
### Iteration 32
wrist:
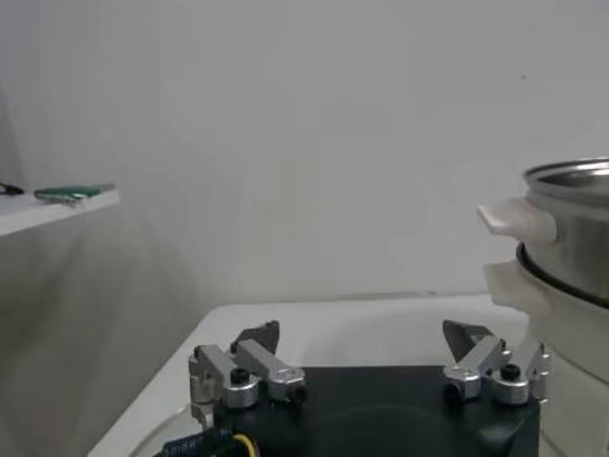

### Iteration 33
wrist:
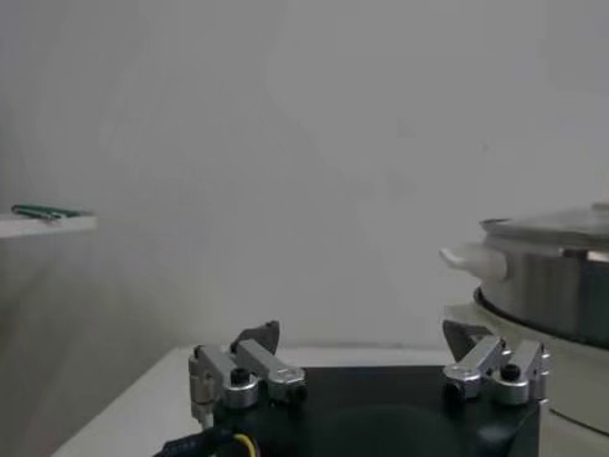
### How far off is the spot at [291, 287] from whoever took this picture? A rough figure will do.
0.67 m

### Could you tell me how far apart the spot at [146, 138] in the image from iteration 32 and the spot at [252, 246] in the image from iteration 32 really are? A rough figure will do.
0.23 m

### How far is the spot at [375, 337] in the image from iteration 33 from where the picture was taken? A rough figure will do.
0.66 m

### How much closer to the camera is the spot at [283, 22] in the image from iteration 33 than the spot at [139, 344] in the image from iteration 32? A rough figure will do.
0.10 m

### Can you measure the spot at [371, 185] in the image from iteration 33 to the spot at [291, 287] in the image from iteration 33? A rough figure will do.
0.21 m

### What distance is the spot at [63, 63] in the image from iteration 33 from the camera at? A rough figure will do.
0.69 m

